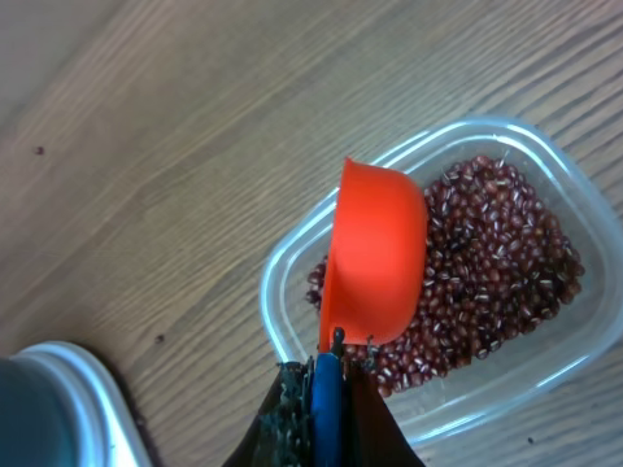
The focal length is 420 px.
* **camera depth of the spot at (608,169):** 0.217 m
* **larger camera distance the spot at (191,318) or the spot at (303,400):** The spot at (191,318)
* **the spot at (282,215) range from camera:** 0.298 m
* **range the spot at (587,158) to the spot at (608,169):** 0.012 m
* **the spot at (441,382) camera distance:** 0.221 m
